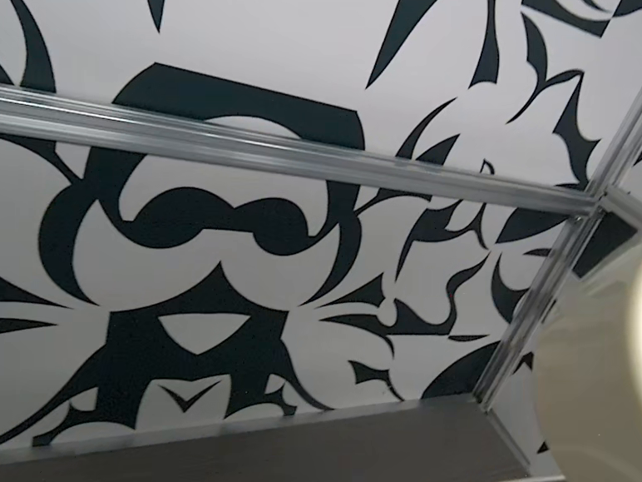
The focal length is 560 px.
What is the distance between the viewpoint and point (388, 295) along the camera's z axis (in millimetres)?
861

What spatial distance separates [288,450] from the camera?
83.2 centimetres

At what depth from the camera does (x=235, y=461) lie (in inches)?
30.98

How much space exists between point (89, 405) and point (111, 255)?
0.209 meters

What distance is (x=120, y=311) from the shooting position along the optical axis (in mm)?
680

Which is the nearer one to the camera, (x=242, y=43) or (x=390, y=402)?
(x=242, y=43)

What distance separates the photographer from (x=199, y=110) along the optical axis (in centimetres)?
59.2

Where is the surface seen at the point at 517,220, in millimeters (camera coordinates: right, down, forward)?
(332, -32, 901)

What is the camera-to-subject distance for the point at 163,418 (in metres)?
0.794

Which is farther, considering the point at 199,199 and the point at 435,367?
the point at 435,367

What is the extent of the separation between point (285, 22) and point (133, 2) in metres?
0.144

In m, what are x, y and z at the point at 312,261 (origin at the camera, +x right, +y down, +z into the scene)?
(-0.006, 0.027, 0.764)

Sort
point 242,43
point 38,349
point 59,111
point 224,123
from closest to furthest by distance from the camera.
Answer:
1. point 59,111
2. point 242,43
3. point 224,123
4. point 38,349

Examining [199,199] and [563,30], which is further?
[563,30]

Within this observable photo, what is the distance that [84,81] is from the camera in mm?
535

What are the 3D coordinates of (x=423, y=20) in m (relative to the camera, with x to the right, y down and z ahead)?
(0.122, -0.235, 0.643)

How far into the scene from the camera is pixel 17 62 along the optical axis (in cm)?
50.7

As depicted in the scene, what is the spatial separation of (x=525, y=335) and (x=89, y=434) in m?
0.754

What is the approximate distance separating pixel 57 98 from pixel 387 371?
646 mm

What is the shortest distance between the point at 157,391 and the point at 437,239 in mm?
447

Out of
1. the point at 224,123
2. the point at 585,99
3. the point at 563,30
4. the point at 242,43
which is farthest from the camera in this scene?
the point at 585,99

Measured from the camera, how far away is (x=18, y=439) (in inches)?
27.88

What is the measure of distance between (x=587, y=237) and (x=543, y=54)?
358 millimetres
